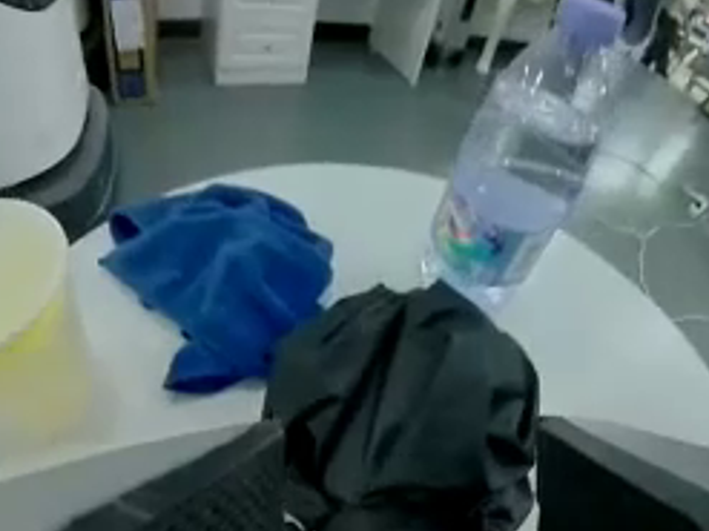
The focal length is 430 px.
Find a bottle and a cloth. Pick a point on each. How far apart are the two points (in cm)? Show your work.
Bottle: at (518, 176), depth ≈ 21.1 cm
Cloth: at (231, 262), depth ≈ 21.6 cm
Offset in the image plane ≈ 15.4 cm
Depth offset = 21.6 - 21.1 = 0.5 cm
Distance = sqrt(offset in the image plane^2 + depth offset^2) = sqrt(15.4^2 + 0.5^2) = 15.4 cm
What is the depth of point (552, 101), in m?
0.19
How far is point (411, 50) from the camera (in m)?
2.15
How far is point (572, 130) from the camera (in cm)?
19.7
